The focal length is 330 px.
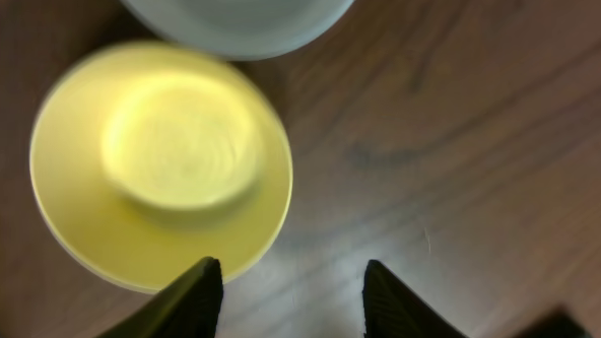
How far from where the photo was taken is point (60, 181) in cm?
15.5

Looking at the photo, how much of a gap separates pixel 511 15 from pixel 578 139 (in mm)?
94

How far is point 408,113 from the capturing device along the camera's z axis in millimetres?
201

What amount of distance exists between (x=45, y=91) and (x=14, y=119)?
0.079 feet

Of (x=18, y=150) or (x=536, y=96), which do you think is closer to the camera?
(x=18, y=150)

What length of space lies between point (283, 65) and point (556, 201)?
0.20 m

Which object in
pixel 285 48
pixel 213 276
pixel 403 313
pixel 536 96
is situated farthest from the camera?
pixel 536 96

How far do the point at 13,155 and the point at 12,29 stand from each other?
2.73 inches

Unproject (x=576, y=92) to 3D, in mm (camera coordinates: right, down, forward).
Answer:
(172, -48, 209)

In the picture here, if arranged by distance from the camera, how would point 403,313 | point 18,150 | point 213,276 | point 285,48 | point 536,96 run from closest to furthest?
point 403,313 < point 213,276 < point 285,48 < point 18,150 < point 536,96

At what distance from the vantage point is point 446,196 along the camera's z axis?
0.22 meters

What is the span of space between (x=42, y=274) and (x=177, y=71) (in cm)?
15.8

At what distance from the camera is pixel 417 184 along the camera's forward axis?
0.700 feet

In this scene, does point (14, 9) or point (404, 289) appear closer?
point (404, 289)

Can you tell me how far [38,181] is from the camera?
0.14 m

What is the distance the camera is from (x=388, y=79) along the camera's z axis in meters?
0.20

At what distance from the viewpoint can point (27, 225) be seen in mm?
193

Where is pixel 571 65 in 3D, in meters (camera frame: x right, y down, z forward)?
(0.165, -0.063, 0.205)

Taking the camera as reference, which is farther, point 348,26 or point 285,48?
point 348,26

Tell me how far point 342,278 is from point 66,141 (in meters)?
0.18

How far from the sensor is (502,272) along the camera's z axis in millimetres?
238

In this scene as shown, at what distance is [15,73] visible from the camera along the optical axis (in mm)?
172

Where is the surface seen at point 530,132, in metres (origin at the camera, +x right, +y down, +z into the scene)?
(0.146, -0.023, 0.213)
